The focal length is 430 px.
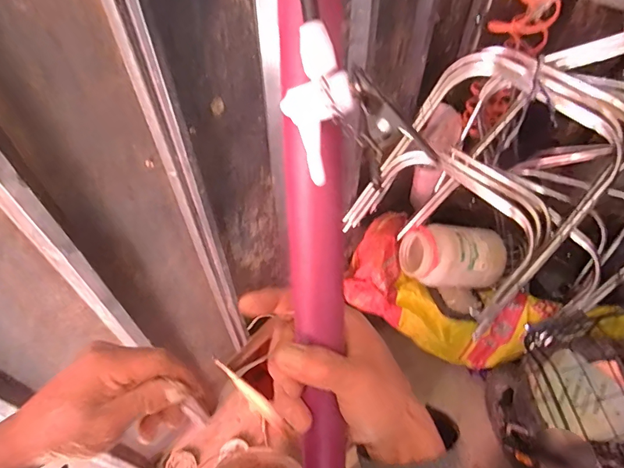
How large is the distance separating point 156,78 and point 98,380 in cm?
45.4

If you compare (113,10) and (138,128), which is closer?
(113,10)

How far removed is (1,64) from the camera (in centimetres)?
46.1

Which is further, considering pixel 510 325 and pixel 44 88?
pixel 510 325

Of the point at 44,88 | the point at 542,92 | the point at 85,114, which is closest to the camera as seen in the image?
the point at 44,88

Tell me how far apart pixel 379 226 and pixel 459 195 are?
60.8 centimetres

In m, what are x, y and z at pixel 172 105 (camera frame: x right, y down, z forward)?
(-0.209, -0.189, 0.644)

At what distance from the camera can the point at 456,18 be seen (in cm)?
124.8

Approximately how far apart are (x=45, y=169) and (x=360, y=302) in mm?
896

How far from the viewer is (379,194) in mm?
1401

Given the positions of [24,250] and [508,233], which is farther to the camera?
[508,233]

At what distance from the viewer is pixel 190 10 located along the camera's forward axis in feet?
2.02

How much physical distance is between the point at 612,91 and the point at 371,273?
0.73 meters

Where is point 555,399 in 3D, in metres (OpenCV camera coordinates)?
(0.556, 0.382, 0.969)

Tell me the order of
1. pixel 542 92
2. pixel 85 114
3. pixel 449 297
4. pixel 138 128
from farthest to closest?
1. pixel 449 297
2. pixel 542 92
3. pixel 138 128
4. pixel 85 114

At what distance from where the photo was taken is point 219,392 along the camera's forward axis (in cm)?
141.0

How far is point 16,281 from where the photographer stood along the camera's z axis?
62.0 cm

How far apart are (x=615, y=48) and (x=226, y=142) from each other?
908 mm

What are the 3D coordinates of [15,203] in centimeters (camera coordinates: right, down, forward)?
(-37.6, -3.7, 52.8)

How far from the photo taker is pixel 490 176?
4.065ft

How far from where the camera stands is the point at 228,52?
0.71 m

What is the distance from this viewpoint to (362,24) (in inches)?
36.30

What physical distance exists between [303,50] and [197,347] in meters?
1.03
